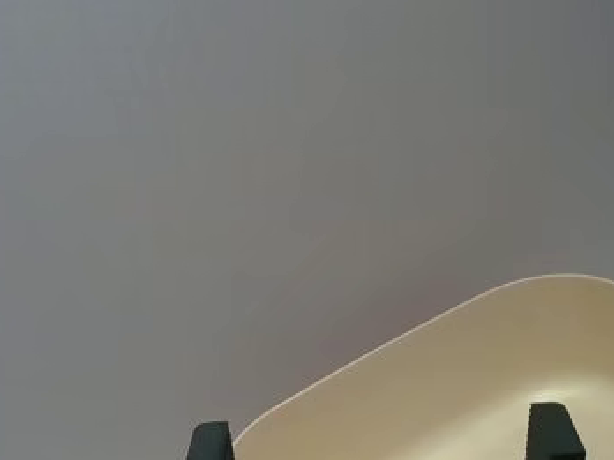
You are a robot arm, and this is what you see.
### Of point (224, 62) and point (410, 274), which sits deeper in the scene?
Point (410, 274).

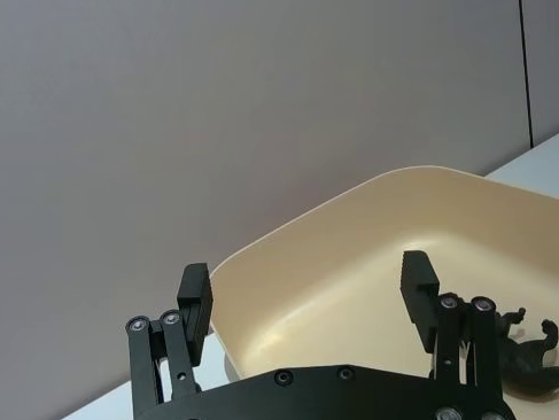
### Of point (2, 202) and point (434, 301), which sits deeper in the scene?
Point (2, 202).

